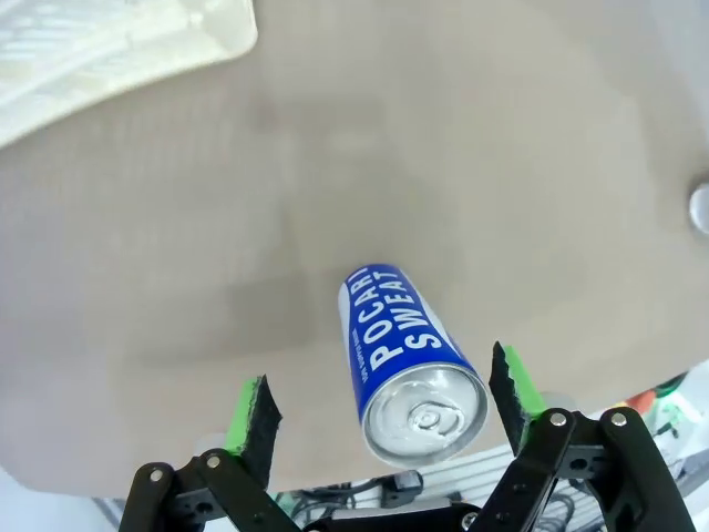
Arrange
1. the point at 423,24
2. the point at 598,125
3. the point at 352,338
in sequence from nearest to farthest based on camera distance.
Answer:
1. the point at 352,338
2. the point at 423,24
3. the point at 598,125

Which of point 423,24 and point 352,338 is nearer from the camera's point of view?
point 352,338

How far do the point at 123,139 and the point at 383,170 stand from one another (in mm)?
172

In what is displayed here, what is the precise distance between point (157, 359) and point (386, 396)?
0.662 ft

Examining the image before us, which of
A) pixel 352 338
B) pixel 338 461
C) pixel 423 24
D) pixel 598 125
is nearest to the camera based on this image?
pixel 352 338

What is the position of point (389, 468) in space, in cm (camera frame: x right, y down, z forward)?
(3.0, 17.1, 32.3)

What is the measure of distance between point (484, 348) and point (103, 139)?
12.31 inches

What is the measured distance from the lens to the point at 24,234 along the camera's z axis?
0.227 m

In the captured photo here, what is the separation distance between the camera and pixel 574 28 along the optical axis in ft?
0.743

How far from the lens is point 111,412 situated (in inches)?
10.99

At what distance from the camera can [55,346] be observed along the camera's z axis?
0.841ft

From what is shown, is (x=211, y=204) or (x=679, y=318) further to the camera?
(x=679, y=318)

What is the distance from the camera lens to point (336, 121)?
23.4 centimetres

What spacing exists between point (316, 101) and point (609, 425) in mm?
223

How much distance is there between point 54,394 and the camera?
0.269 m

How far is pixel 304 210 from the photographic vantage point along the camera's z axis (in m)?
0.248

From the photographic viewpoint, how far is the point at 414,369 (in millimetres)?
142

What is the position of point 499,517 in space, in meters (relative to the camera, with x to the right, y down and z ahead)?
(0.030, 0.050, 0.068)

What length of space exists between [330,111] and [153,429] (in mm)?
281

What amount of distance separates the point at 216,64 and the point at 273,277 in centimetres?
14.2

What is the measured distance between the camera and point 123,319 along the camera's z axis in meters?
0.256

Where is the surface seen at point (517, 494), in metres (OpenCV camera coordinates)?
(0.035, 0.048, 0.072)

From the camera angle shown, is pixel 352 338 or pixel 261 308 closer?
pixel 352 338
